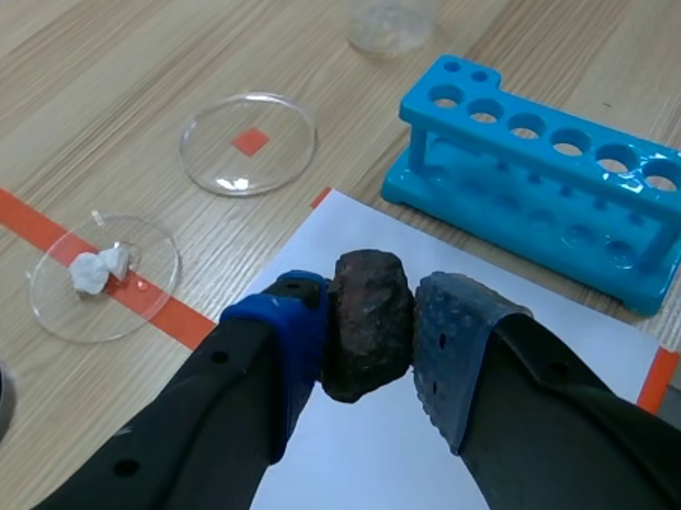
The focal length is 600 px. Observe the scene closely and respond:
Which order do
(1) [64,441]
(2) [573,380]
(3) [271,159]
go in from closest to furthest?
(2) [573,380] < (1) [64,441] < (3) [271,159]

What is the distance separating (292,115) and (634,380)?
27.0 cm

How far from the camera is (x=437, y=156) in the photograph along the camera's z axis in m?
0.370

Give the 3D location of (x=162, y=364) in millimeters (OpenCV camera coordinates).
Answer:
(-96, 59, 312)

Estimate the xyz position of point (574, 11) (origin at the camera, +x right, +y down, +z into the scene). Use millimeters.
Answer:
(177, -185, 473)

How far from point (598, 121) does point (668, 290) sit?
13.1 cm

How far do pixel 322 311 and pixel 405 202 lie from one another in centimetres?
23.0

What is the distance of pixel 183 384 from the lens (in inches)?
3.71

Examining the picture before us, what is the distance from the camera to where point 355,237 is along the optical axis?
0.356 meters

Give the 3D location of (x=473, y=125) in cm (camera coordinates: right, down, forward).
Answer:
(6.5, -6.3, 30.1)

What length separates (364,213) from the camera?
36.6cm

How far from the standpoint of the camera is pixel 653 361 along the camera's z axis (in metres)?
0.304

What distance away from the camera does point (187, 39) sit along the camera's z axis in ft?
1.567

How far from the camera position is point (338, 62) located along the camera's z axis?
17.82 inches

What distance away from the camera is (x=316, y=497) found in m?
0.269

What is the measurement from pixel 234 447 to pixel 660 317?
289 mm

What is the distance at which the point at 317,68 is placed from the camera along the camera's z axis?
0.449m

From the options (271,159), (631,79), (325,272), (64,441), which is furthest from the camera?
(631,79)

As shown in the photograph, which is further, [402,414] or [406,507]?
[402,414]

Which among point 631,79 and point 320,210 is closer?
point 320,210

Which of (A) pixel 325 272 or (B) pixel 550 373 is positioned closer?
(B) pixel 550 373

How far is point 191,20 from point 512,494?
47.8cm

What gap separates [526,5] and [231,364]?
465 mm
